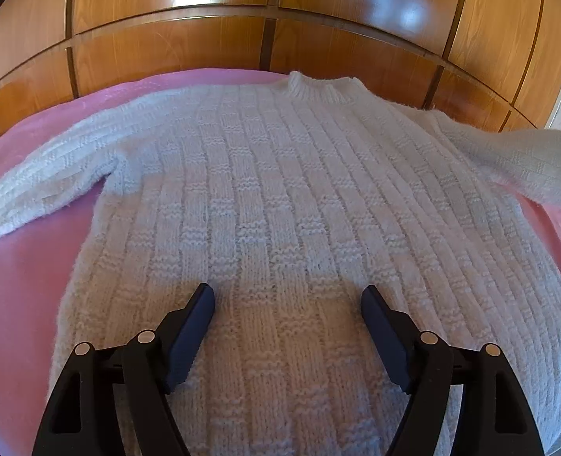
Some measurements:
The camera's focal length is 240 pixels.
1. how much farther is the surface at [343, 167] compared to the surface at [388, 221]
~0.033 metres
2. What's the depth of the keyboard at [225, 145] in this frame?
I can't find the keyboard in this picture.
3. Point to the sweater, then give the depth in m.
[289, 185], 0.162 metres
